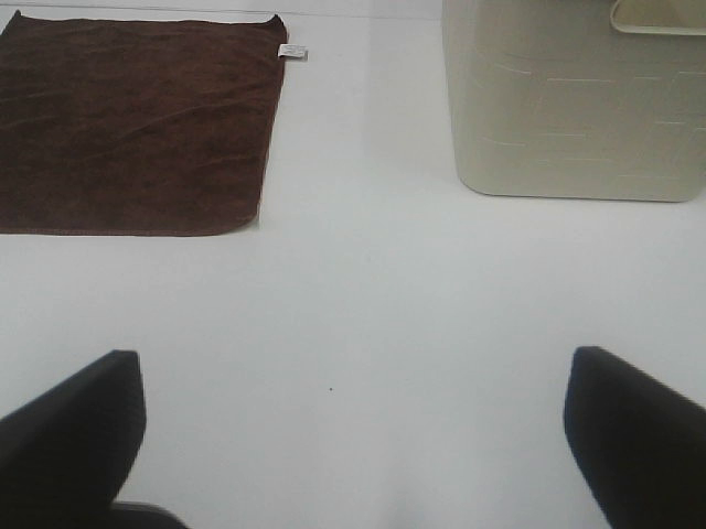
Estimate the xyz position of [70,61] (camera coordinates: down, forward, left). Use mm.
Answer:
(-207, 624, 317)

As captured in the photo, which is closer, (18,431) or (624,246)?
(18,431)

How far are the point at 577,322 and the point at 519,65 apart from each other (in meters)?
0.192

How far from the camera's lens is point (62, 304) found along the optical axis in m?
0.424

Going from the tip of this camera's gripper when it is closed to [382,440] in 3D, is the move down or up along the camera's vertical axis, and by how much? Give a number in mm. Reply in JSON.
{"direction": "down", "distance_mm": 95}

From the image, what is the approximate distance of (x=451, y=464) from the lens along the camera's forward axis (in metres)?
0.348

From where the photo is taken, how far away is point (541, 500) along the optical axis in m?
0.335

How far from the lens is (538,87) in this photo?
39.5cm

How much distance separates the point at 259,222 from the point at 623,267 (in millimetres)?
302

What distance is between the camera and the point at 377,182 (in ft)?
1.667

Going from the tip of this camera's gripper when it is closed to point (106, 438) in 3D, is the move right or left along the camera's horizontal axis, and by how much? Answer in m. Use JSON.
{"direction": "left", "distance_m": 0.046}

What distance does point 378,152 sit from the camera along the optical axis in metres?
0.534

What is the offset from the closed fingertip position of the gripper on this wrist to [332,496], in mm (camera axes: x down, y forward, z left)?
(121, 216, 13)

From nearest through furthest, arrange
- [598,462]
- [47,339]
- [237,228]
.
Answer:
[598,462], [47,339], [237,228]

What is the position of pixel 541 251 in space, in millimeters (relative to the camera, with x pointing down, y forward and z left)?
(5, 456, -155)

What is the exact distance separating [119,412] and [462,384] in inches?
12.06

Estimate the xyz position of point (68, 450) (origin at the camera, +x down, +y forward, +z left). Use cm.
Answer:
(3.3, 9.1, 4.6)

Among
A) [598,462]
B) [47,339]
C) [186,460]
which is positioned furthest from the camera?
[47,339]

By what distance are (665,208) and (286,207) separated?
0.333 metres

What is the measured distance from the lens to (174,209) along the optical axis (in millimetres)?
485

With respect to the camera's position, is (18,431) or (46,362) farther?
(46,362)

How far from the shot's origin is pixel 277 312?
420mm

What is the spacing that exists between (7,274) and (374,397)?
12.07 inches

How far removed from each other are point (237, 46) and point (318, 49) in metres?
0.093

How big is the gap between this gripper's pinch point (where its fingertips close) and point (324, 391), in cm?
26.8

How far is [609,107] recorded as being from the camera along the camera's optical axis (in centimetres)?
40.5

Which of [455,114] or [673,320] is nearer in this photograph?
[673,320]
